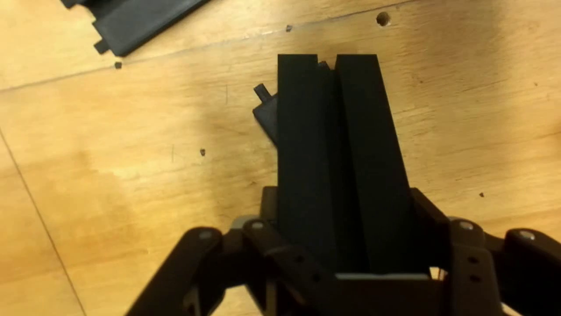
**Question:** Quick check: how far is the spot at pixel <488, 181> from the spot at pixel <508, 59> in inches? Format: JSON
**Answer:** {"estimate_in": 3.8}

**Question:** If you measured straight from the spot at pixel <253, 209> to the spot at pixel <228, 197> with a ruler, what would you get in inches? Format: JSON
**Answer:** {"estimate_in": 0.9}

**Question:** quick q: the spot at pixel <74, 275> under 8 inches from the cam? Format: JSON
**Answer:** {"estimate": false}

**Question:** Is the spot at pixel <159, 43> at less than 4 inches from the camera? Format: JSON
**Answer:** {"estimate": false}

